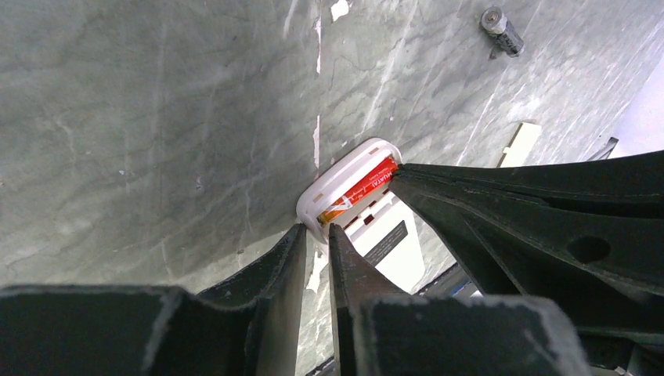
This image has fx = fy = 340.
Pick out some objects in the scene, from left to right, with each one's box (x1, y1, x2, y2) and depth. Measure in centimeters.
white plastic battery cover: [296, 138, 424, 291]; 17.2 cm
black battery: [481, 6, 524, 57]; 15.9 cm

